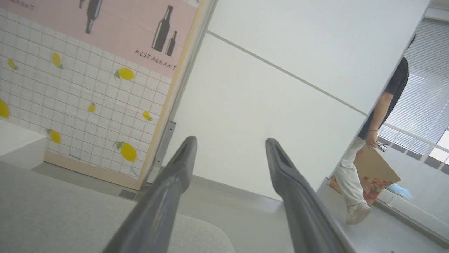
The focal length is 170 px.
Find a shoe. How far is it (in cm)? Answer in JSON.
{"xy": [359, 211], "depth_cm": 151.6}
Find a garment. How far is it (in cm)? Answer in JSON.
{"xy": [400, 78], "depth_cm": 113.4}
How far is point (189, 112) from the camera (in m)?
1.01
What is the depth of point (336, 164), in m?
1.23
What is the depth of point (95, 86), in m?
0.75
